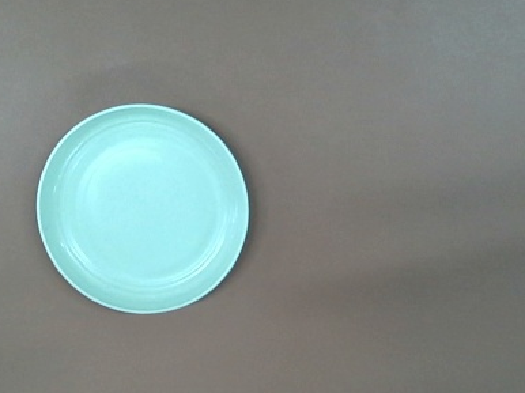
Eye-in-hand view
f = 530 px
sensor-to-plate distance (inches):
20.2
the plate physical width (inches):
7.8
